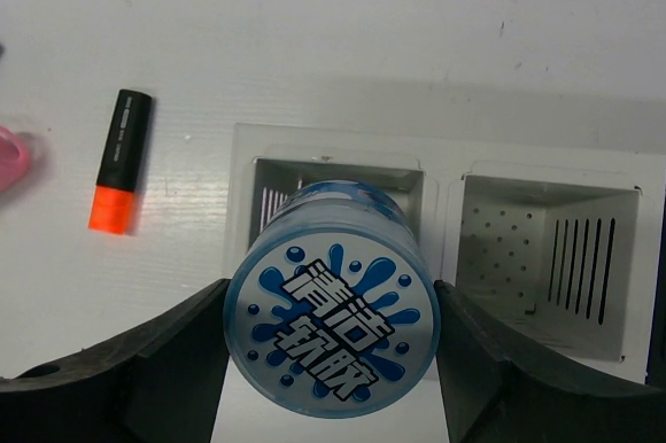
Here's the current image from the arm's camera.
1. How wide is the orange marker from the gripper's point of view?
Options: 2.5 cm | 1.2 cm | 5.5 cm
2.5 cm
2. Give me the longest visible dimension of the orange marker.
Options: 21.7 cm | 10.1 cm
10.1 cm
3. distance camera the white organizer
Options: 66.3 cm | 29.4 cm | 44.1 cm | 19.6 cm
29.4 cm
